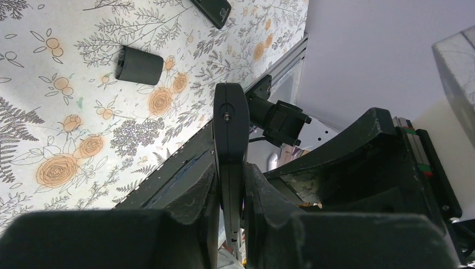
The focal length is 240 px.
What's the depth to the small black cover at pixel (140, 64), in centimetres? The camera is 28.2 cm from the small black cover at pixel (140, 64).
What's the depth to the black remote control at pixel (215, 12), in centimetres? The camera is 33.7 cm from the black remote control at pixel (215, 12).
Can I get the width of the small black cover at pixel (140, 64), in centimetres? Close to 3.6 cm.
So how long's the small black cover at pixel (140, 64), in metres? close to 0.056 m
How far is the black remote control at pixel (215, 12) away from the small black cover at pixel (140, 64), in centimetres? approx 13.3 cm
